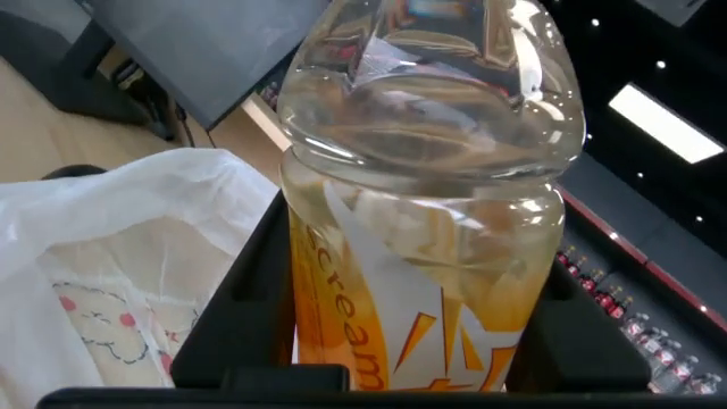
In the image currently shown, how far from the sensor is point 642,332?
1567mm

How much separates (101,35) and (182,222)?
37.6 cm

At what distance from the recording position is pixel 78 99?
0.538 m

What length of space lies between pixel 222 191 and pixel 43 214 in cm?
16.7

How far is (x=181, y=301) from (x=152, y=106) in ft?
1.572

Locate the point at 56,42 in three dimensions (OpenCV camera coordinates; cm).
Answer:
(-52.1, -27.4, 63.0)

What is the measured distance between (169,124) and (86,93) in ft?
0.471

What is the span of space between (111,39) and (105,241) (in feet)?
1.311

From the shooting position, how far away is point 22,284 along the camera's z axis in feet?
0.861

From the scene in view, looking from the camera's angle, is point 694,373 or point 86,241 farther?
point 694,373

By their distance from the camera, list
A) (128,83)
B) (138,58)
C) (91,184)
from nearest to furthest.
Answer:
(91,184) → (138,58) → (128,83)

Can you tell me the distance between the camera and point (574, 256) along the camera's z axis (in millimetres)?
1721

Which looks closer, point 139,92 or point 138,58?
point 138,58

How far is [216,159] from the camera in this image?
39.5 centimetres

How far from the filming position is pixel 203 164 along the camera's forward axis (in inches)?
15.42

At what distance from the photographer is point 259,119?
1.830 ft

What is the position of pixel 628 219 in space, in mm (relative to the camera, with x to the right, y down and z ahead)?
(1325, 82, 1840)

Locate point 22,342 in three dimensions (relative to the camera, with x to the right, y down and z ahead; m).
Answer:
(-0.217, 0.089, 0.237)

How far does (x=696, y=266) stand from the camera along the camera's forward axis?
173.4 centimetres

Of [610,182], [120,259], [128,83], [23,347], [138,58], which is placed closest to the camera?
[23,347]

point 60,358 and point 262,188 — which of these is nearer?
point 60,358

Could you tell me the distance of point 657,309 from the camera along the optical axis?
5.296 ft

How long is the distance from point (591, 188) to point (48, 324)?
2216 millimetres
